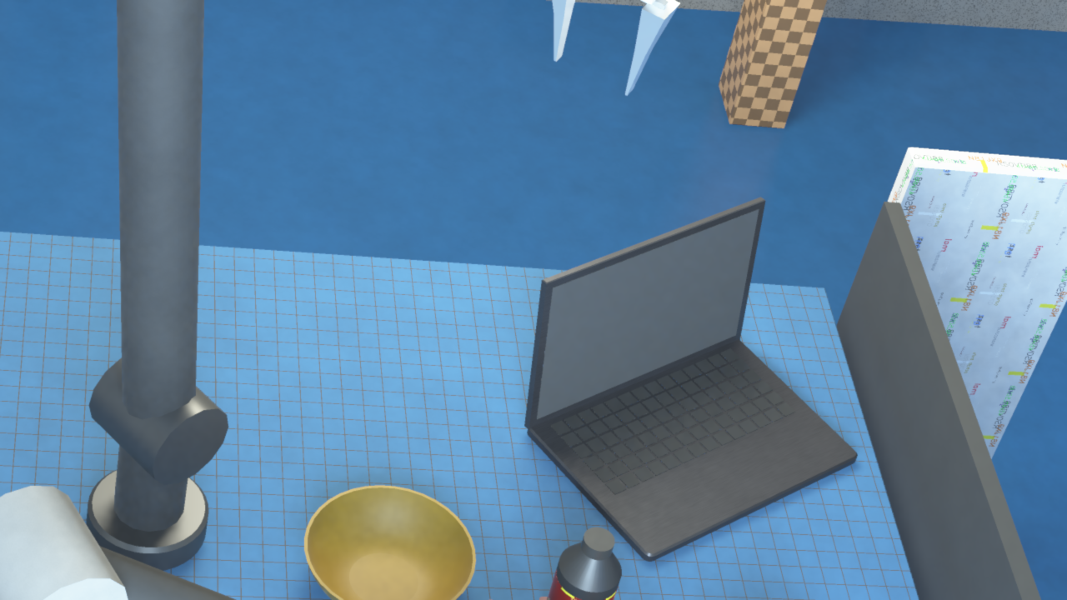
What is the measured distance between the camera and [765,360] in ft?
8.290

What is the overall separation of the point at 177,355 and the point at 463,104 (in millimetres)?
2301

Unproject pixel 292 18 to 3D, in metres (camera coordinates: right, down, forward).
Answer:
(-0.468, -0.546, 4.321)

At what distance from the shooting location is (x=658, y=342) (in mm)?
2428

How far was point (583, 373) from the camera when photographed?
236.8 centimetres

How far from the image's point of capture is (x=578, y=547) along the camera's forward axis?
2106 mm

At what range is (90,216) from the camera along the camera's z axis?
3791mm

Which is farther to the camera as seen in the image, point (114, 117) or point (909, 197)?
point (114, 117)

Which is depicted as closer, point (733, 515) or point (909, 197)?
point (733, 515)

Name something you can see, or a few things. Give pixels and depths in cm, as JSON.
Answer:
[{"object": "bottle", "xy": [588, 569], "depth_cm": 209.4}]

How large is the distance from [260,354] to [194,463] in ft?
1.068

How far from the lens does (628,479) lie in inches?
91.64

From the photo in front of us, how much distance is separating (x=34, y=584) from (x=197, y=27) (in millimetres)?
446

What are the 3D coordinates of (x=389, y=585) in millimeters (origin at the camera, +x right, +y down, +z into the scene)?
(-140, 278, 2172)

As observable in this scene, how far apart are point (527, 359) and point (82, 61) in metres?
1.909

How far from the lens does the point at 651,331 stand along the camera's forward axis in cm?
240.8

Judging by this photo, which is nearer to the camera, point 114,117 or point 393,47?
point 114,117

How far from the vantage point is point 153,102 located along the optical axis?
5.739ft
